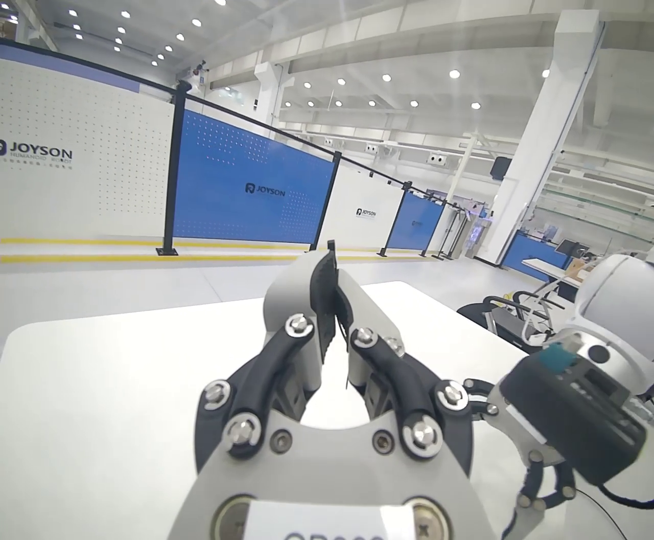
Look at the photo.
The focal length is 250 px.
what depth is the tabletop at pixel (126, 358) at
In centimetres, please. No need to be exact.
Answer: 31 centimetres.
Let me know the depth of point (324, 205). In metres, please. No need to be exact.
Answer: 2.67 metres.
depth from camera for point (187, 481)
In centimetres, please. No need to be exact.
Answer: 21 centimetres.
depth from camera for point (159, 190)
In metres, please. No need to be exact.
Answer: 1.61 metres.
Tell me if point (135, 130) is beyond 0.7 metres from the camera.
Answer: Yes.
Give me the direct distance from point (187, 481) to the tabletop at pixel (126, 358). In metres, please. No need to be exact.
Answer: 0.19 metres.
